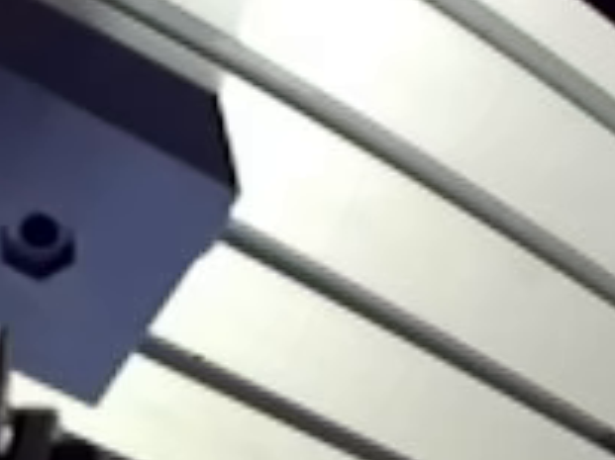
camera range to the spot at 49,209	27.6 centimetres
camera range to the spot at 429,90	35.1 centimetres
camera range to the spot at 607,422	42.2 centimetres
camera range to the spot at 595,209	37.9 centimetres
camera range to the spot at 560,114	36.1 centimetres
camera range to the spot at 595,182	37.4 centimetres
